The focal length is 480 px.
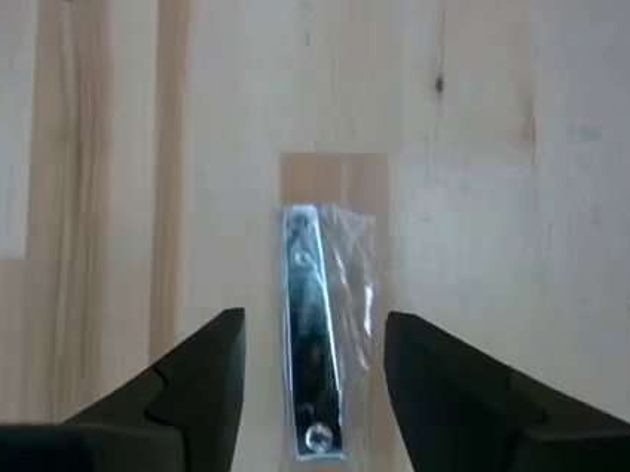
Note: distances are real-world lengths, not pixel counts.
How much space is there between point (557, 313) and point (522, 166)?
5.1 cm

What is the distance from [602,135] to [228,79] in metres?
0.13

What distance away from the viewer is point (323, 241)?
16.3cm

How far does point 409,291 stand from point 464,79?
77 millimetres

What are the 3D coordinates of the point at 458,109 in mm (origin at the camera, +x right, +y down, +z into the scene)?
(49, -44, 173)

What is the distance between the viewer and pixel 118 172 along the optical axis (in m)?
0.16

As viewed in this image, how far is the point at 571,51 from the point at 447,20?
4.5 cm

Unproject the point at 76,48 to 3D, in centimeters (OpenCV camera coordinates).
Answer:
(-8.4, -6.6, 16.3)

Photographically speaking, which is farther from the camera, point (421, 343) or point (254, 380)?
point (254, 380)

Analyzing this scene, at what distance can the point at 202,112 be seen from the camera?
0.17m

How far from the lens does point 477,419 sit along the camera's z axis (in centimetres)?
6.8

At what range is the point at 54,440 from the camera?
0.03 metres

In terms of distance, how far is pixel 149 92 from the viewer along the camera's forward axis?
0.16m

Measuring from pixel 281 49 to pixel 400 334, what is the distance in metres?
0.12

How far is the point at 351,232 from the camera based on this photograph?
6.49 inches

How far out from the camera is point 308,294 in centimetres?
16.0

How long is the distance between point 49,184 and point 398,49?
130 mm

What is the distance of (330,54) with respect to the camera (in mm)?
171

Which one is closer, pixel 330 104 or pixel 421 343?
pixel 421 343

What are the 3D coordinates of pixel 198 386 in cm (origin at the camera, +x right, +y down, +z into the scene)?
(-1.7, 2.1, 6.7)

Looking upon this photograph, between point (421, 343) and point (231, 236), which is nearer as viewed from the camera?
point (421, 343)
